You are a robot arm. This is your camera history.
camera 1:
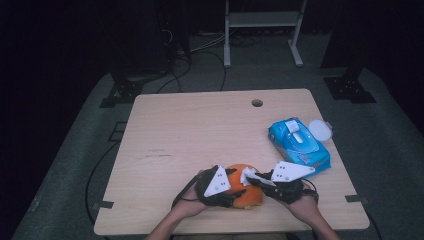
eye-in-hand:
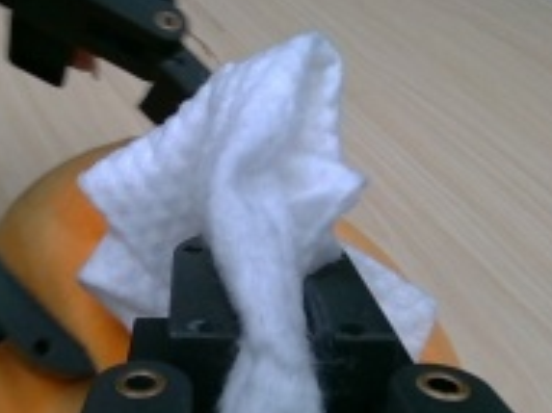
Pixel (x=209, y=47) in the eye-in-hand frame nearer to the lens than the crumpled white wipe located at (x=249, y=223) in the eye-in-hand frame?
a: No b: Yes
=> a
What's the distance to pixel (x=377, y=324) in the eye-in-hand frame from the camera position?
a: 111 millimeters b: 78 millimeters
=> b
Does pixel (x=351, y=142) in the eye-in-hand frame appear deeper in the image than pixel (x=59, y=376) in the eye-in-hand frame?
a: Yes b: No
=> a
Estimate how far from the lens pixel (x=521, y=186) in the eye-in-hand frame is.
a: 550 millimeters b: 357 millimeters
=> b
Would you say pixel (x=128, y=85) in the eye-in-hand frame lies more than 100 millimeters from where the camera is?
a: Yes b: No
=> a
